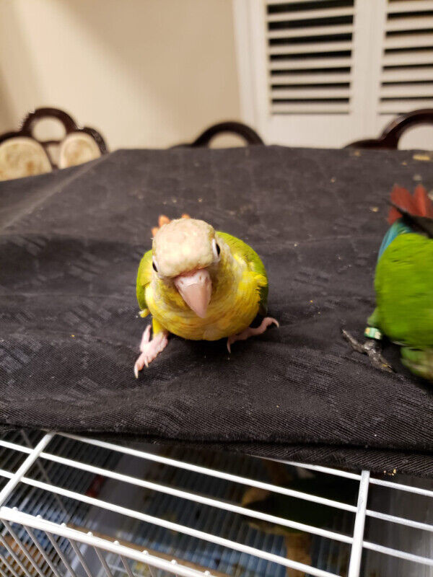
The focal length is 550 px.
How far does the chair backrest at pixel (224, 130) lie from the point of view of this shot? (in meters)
~1.47 m.
